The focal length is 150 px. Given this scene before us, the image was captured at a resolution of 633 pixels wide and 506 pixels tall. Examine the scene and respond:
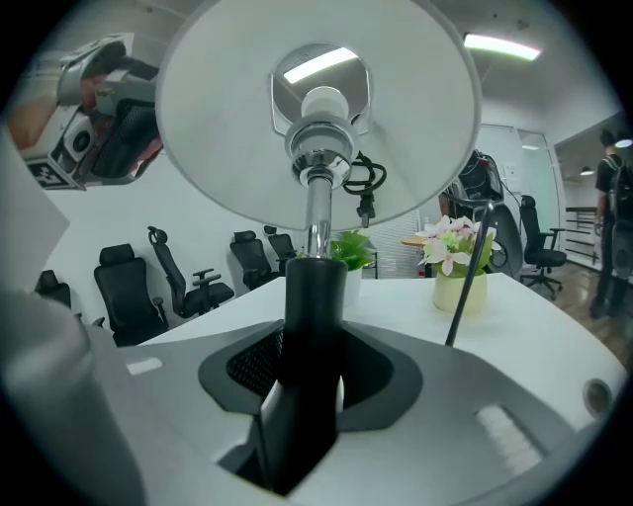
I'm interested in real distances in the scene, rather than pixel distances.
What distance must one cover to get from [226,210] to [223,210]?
44 millimetres

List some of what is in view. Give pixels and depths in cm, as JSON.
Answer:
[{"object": "table lamp", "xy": [317, 129], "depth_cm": 8.6}]

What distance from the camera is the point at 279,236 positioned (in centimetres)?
245.9

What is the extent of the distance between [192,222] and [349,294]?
186.9 centimetres

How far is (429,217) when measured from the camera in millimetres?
1739

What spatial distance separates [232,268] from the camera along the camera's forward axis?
1.854m

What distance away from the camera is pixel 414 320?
236 mm

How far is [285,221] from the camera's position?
0.159 meters

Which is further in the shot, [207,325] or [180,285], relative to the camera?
[180,285]

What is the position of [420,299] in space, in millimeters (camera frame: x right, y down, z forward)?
(251, 119, 299)

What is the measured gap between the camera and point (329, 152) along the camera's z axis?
8.5cm

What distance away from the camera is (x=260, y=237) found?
2.335 m

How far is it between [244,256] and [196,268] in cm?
60.2

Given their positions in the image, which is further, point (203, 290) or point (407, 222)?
point (407, 222)

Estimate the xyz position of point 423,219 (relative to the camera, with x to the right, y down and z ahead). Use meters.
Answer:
(1.515, -0.410, 1.782)

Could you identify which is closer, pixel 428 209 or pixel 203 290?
pixel 203 290

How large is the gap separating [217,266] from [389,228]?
93.45 inches

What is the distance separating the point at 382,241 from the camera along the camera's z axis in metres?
2.097
